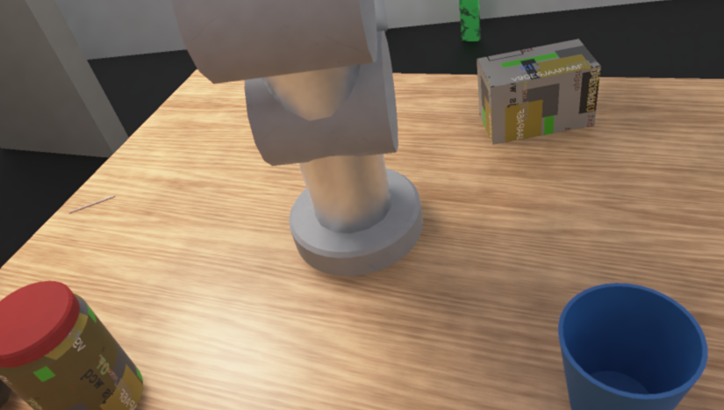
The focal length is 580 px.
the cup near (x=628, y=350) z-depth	43.3 centimetres
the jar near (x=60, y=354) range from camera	42.4 centimetres
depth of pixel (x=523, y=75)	64.3 centimetres
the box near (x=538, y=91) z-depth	64.7 centimetres
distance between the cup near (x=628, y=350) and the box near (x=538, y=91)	31.9 centimetres
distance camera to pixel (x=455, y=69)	245.8 centimetres
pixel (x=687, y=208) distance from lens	56.5 centimetres
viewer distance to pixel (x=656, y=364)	41.7 centimetres
